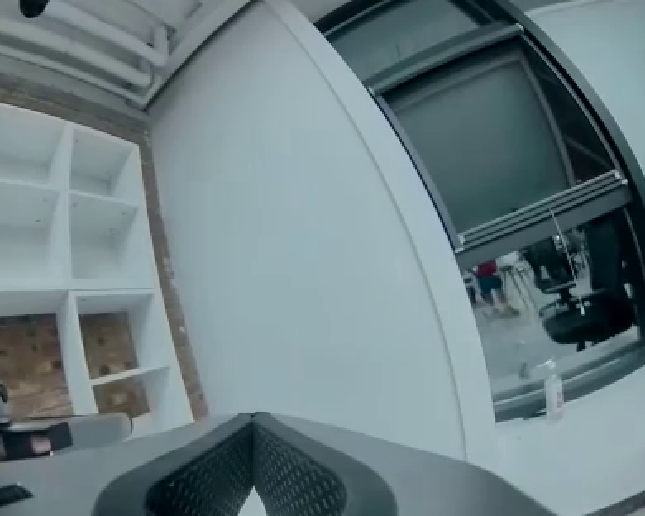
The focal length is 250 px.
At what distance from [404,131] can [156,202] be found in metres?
1.23

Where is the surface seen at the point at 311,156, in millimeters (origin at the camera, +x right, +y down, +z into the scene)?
(-29, -350, 848)

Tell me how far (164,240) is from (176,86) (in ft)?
3.17

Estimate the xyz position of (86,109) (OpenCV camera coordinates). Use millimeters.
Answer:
(-1168, -843, 868)

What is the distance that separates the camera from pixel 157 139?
1.21 m

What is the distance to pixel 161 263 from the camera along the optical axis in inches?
39.98

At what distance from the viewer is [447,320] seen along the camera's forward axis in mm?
656

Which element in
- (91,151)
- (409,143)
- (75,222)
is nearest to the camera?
(75,222)

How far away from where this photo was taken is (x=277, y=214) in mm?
876

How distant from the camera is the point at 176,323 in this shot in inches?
37.87

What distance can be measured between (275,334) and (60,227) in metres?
0.77

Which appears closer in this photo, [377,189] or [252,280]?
[377,189]

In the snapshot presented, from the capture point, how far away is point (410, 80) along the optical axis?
100.7 cm

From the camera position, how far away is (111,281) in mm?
553

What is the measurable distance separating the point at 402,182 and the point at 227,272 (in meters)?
0.69

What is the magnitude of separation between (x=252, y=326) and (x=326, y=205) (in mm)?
503

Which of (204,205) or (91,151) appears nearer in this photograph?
(91,151)

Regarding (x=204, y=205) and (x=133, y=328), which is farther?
(x=204, y=205)

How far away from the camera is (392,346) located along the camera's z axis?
0.70 metres

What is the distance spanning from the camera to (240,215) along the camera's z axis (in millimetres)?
934

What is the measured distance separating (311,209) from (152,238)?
2.594 ft

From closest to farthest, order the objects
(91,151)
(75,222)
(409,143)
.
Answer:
1. (75,222)
2. (91,151)
3. (409,143)

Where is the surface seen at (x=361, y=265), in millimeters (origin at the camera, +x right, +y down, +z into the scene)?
(116, 22, 760)
